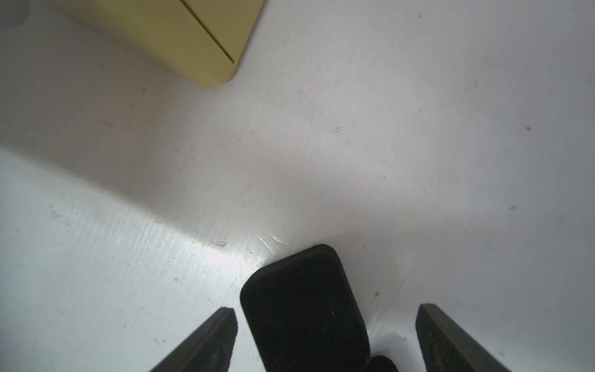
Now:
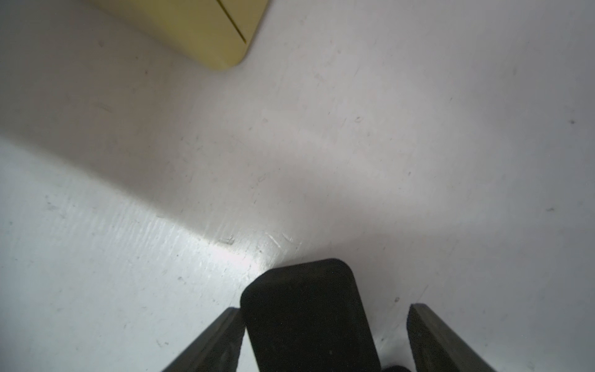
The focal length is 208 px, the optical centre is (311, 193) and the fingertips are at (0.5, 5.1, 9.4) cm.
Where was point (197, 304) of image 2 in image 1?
[192, 303]
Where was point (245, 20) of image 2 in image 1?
[232, 44]
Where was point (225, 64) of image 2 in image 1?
[216, 82]
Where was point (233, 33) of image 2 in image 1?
[221, 55]
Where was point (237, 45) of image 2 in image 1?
[226, 65]
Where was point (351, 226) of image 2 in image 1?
[333, 227]
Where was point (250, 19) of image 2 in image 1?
[237, 43]
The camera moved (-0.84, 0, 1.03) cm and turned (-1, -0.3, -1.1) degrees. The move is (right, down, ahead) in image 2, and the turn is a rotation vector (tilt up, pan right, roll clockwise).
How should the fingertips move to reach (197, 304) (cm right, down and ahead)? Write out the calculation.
Match in image 1: (192, 303)
Lens distortion: small
With the camera's turn undone = (192, 303) rotated by (1, 0.3, 1.1) degrees = (192, 296)
Shift in y = 296 - 304 = -8 px, too small to triangulate
Estimated depth: about 12.4 cm
Right of the camera: about -6.9 cm
Down from the camera: about 6.2 cm
From the fingertips = (right, down, depth) - fingertips = (-6.9, 6.2, 12.4) - (0.5, 5.1, 9.4) = (-7.4, 1.1, 3.0) cm
Between the fingers? no
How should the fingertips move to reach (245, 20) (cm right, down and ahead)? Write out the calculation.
Match in image 1: (232, 44)
Lens distortion: small
With the camera's turn undone = (232, 44) rotated by (1, 0.3, 1.1) degrees = (235, 37)
Shift in y = 37 - 20 = 17 px
Pixels from centre = 37 - 193 = -156 px
Depth = (focal length * move down - pixels from centre * move ahead) / shift = (208 * 0 - (-156) * 1.03) / 17 = (0 - (-160.68)) / 17 = 160.68 / 17 = 9.5 cm
Right of the camera: about -3.0 cm
Down from the camera: about -7.4 cm
From the fingertips = (right, down, depth) - fingertips = (-3.0, -7.4, 9.5) - (0.5, 5.1, 9.4) = (-3.5, -12.5, 0.1) cm
Between the fingers? no
